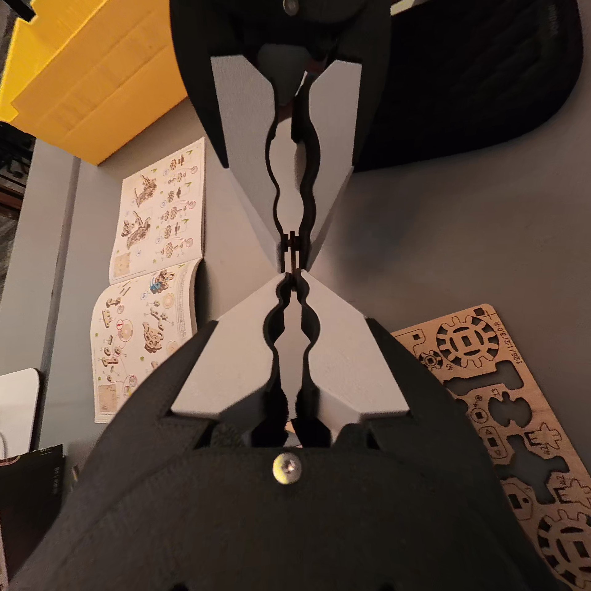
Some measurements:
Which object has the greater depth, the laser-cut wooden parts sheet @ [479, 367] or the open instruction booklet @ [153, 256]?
the open instruction booklet
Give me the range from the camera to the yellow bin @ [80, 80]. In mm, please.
276 mm
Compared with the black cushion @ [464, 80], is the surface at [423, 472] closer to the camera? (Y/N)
Y
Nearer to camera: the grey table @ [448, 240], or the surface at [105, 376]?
the grey table @ [448, 240]
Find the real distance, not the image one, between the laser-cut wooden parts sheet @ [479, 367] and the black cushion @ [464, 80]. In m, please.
0.185 m
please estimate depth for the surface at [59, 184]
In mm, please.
419 mm
